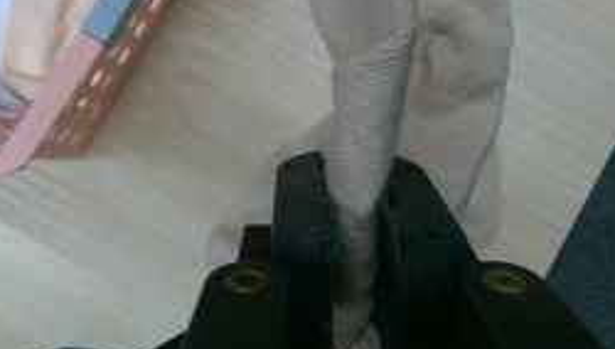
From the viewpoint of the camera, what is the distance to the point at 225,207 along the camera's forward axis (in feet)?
0.905

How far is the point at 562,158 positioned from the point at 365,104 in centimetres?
22.5

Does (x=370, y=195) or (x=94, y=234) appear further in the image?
(x=94, y=234)

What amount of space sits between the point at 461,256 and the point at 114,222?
23.3cm

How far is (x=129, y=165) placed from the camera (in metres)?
0.275

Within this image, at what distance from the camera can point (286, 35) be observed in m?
0.277

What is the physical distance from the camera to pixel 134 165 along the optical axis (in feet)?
0.903

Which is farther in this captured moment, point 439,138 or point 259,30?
point 259,30

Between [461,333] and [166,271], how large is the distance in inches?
8.89

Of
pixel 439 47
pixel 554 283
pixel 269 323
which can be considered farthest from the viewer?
pixel 554 283

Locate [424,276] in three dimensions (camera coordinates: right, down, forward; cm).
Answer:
(1.7, 1.5, 7.7)

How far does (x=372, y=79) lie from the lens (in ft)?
0.292

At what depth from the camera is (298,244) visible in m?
0.079

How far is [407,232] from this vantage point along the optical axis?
0.080 metres

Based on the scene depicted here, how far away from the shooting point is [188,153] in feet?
0.905

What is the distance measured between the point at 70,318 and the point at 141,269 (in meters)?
0.045

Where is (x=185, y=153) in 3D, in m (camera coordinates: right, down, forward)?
(-0.063, -0.011, 0.276)

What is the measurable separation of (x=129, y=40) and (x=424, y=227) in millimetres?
203

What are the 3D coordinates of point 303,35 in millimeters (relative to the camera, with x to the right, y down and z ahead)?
(-2, -72, 277)

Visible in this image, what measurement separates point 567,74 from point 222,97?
0.590ft

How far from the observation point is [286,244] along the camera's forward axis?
0.258 feet

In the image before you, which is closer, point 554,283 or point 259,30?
point 259,30

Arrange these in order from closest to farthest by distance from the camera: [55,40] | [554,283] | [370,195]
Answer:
[370,195]
[55,40]
[554,283]
